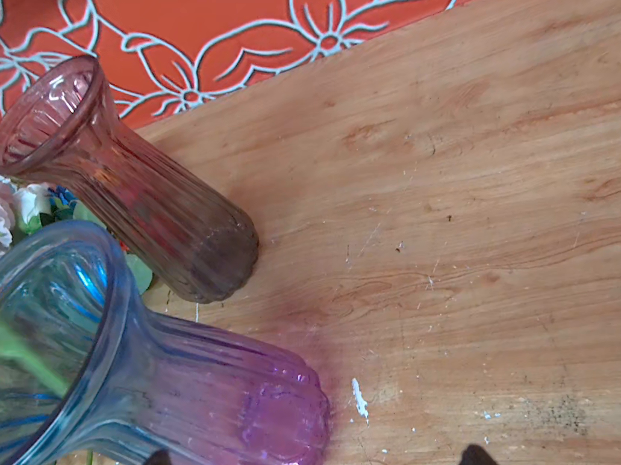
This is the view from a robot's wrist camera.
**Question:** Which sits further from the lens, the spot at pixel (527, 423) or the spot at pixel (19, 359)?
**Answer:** The spot at pixel (527, 423).

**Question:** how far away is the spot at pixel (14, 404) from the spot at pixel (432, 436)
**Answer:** Straight line: 24.3 cm.

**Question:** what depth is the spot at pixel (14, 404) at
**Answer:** Estimated at 17.7 cm.

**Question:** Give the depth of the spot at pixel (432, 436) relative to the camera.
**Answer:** Approximately 27.8 cm.

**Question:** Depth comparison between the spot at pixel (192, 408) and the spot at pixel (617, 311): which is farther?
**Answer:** The spot at pixel (617, 311) is deeper.

